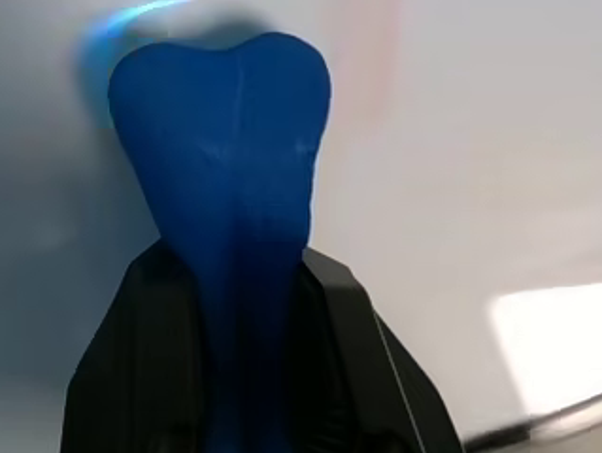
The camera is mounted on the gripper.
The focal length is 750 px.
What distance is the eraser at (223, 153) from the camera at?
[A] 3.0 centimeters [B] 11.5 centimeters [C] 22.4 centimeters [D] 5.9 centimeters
[B]
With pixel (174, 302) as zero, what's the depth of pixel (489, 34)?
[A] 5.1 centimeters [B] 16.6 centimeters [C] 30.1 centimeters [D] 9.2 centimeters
[A]
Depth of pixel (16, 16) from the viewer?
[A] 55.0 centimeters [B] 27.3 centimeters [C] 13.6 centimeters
[C]
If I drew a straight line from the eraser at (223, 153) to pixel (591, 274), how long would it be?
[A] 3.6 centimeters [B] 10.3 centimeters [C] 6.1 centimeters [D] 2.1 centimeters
[B]
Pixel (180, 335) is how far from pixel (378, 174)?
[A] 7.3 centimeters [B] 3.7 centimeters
[A]
